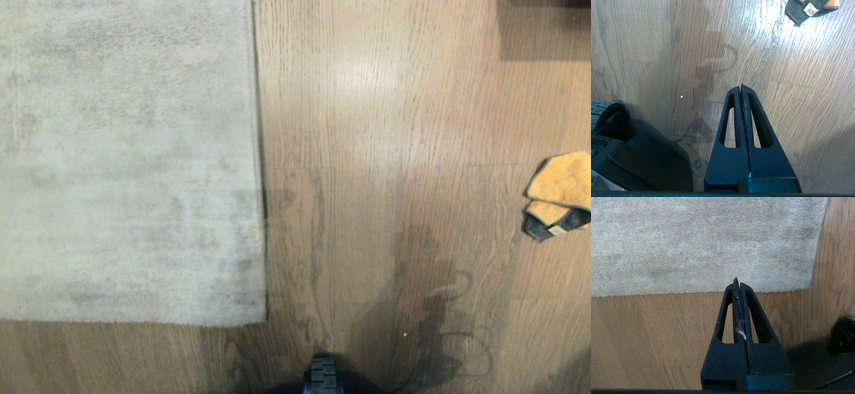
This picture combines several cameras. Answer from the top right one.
**How far does the cloth at (808, 8) lie from the point of view of this shot (centimetres)?**
34.7 cm

**By what amount is point (677, 156) deeper than point (813, 20) (centimetres)?**
13.4 cm

**Give the depth of point (660, 18) relative to the camera. Answer in centimetres.**
41.2 cm

**So how far away from us is point (715, 15) in this picture (centimetres)?**
40.1 cm

**Straight-line distance, point (677, 156) to the cloth at (808, 8) (centimetres)?**
49.5 cm

**Along the viewing direction, how far away is point (617, 67) (centimetres)?**
47.3 cm

**How far is point (826, 148) from where the picture was taken (centimetres)?**
51.3 cm

**How far from the camera would you say point (840, 162) is (centimetres)?**
52.9 cm

